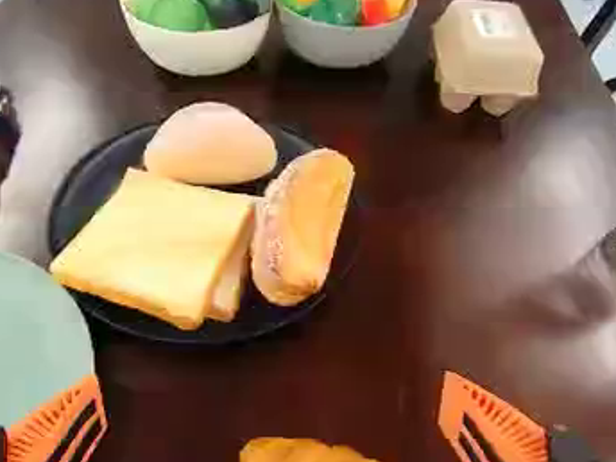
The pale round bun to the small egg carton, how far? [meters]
0.299 meters
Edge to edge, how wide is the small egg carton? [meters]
0.109 meters
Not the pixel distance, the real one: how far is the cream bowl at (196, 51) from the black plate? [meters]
0.306 meters
